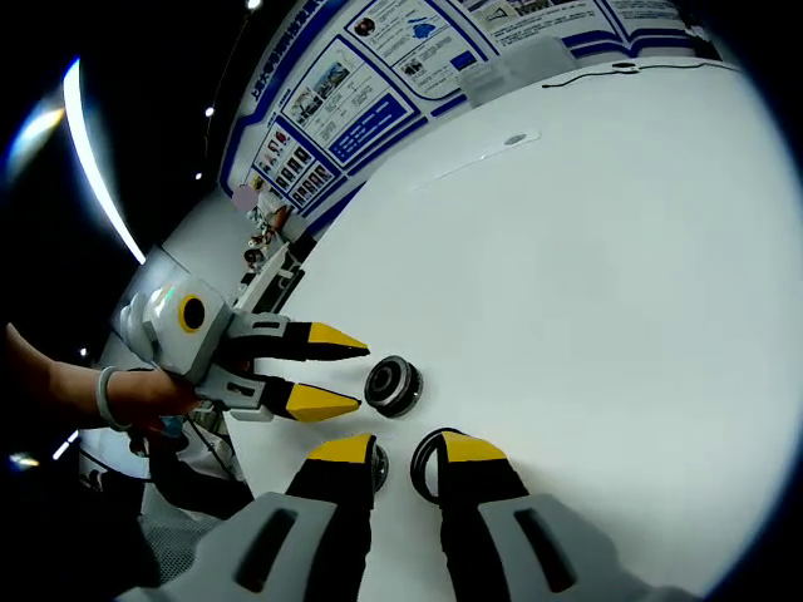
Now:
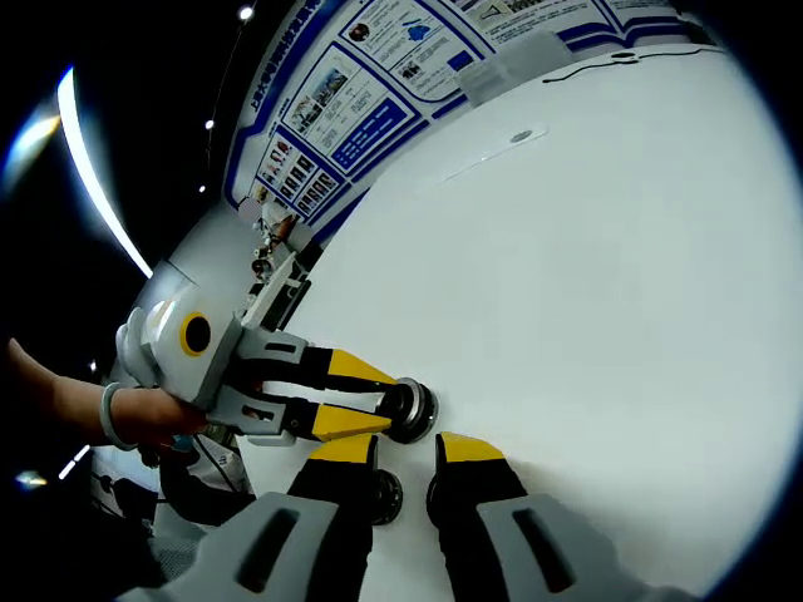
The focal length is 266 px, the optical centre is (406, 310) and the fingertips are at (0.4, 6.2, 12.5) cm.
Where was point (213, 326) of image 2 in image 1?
[207, 308]
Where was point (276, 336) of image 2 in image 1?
[263, 317]
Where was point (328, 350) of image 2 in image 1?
[307, 323]
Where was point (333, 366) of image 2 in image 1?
[312, 335]
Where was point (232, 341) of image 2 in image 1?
[223, 325]
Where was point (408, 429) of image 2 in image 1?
[392, 403]
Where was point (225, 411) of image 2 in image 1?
[212, 387]
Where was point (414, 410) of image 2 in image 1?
[400, 387]
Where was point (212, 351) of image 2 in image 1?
[205, 330]
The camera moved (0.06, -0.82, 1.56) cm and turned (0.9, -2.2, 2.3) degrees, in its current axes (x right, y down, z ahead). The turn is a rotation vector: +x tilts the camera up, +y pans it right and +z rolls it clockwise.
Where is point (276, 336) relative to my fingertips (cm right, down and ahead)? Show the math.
In image 1: (263, 317)
Lens distortion: too large to triangulate
Depth: about 18.2 cm
Right of the camera: about -9.7 cm
Down from the camera: about 2.0 cm
From the fingertips = (right, down, depth) - fingertips = (-9.7, 2.0, 18.2) - (0.4, 6.2, 12.5) = (-10.1, -4.2, 5.7) cm
Would the fingertips close on that exact spot? no
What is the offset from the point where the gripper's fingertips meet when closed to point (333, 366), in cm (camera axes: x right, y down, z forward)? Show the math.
In image 1: (312, 335)
Lens distortion: too large to triangulate
Depth: about 16.8 cm
Right of the camera: about -4.8 cm
Down from the camera: about 3.7 cm
From the fingertips = (right, down, depth) - fingertips = (-4.8, 3.7, 16.8) - (0.4, 6.2, 12.5) = (-5.2, -2.5, 4.3) cm
Would the fingertips close on that exact spot? no
